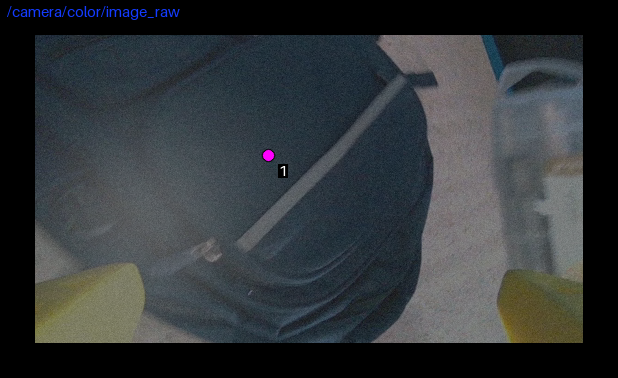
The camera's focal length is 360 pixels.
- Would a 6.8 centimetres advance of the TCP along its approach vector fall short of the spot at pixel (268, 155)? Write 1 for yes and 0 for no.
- 1
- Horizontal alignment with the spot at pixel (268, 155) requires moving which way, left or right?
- left
